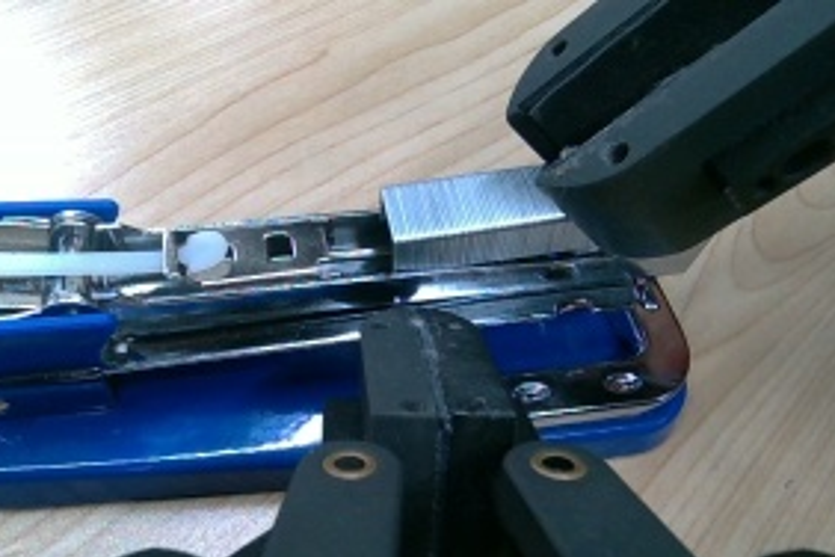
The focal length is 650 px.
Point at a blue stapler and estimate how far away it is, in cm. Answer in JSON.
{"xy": [143, 348], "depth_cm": 10.1}
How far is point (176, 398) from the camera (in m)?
0.108
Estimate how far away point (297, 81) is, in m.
0.181
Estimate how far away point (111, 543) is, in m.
0.105
